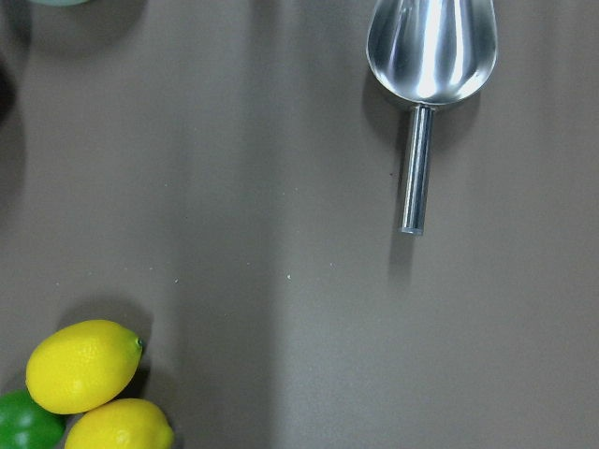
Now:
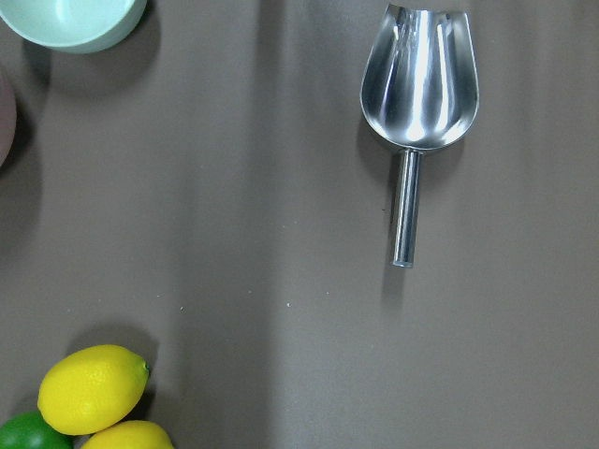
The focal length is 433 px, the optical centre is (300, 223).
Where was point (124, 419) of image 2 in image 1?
[117, 397]
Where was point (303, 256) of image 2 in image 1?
[305, 225]
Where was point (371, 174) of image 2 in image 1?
[378, 135]
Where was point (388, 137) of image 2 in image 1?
[398, 92]
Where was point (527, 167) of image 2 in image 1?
[549, 126]
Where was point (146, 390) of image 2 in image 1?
[140, 367]
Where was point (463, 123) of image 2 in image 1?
[480, 76]
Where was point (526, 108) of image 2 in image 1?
[549, 60]
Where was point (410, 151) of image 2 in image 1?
[421, 106]
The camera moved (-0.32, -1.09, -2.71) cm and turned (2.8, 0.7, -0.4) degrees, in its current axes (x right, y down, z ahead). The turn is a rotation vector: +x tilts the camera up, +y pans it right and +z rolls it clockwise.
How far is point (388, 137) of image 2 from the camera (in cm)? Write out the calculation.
Same point in image 1: (398, 92)
Lens distortion: small
With the camera's turn undone = (398, 92) rotated by (-2.8, -0.7, 0.4) degrees = (392, 116)
Disparity in y = 116 - 137 = -21 px
Pixels from centre = 116 - 223 = -107 px
Depth = (focal length * move down - pixels from centre * move ahead) / disparity = (433 * (-1.09) - (-107) * (-2.71)) / (-21) = (-471.97 - 289.97) / (-21) = -761.94 / (-21) = 36.3 cm
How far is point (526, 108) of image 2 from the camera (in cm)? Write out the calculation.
Same point in image 1: (549, 60)
Lens distortion: small
With the camera's turn undone = (549, 60) rotated by (-2.8, -0.7, 0.4) degrees = (539, 86)
Disparity in y = 86 - 108 = -22 px
Pixels from centre = 86 - 223 = -137 px
Depth = (focal length * move down - pixels from centre * move ahead) / disparity = (433 * (-1.09) - (-137) * (-2.71)) / (-22) = (-471.97 - 371.27) / (-22) = -843.24 / (-22) = 38.3 cm
